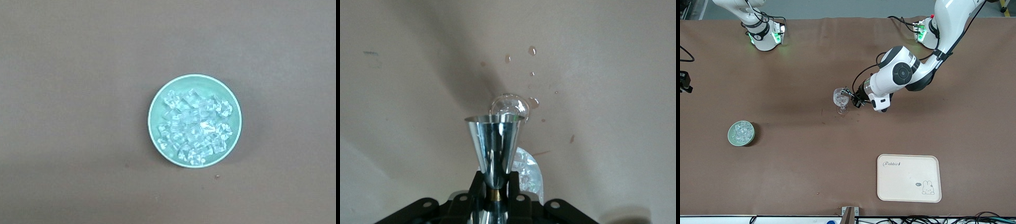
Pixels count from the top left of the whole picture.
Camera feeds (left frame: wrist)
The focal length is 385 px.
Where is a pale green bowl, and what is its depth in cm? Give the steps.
Position in the image: (195, 121)
Edges: (148, 121), (242, 121)
Size in the image = 242 - 148 = 94 px
Physical size ~ 13.7 cm
Depth = focal length * physical size / size in the image = 385 * 13.7 / 94 = 56.1 cm
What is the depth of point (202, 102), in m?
0.57
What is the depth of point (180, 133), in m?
0.57
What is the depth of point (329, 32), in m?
0.59
